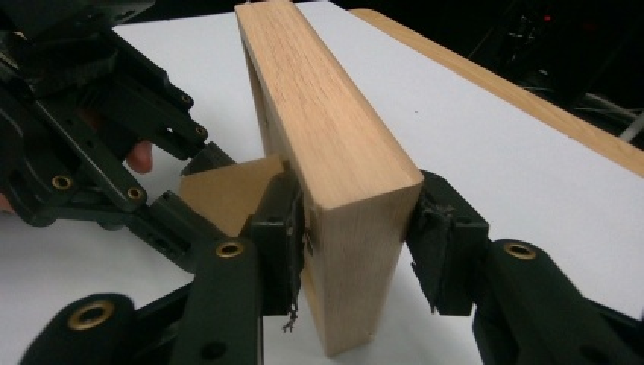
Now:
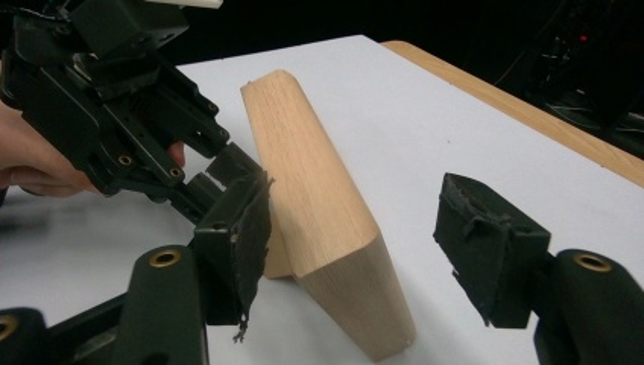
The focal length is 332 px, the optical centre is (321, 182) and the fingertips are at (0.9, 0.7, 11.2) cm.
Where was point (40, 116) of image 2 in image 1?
out of view
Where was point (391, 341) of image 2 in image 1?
[355, 334]
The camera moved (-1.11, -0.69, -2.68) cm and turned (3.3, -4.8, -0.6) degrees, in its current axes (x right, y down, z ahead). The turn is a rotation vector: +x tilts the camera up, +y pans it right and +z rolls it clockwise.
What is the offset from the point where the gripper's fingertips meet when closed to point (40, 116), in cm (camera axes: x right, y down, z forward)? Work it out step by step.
In image 1: out of view, so can't triangulate
Estimated depth ~ 14.0 cm
Right of the camera ~ -12.0 cm
Down from the camera ~ -2.8 cm
Offset = (right, down, depth) - fingertips = (-12.0, -2.8, 14.0) - (0.9, 0.7, 11.2) = (-12.9, -3.5, 2.8) cm
Between the fingers? no
